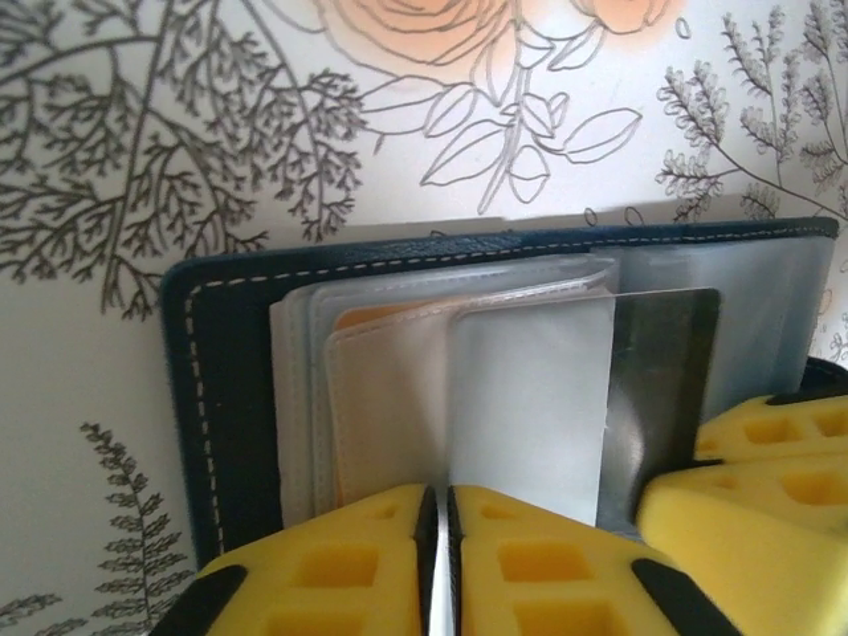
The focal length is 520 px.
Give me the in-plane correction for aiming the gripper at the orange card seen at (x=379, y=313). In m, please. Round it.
left 0.01, up 0.04
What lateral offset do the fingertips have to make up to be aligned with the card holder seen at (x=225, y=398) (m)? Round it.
left 0.03
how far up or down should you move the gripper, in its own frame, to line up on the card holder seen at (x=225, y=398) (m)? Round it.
up 0.03
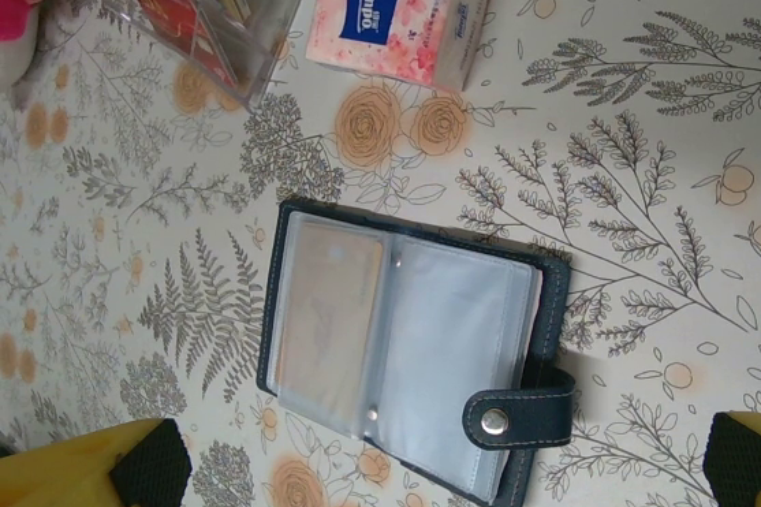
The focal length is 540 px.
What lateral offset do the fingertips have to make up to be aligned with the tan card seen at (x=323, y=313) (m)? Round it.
left 0.06
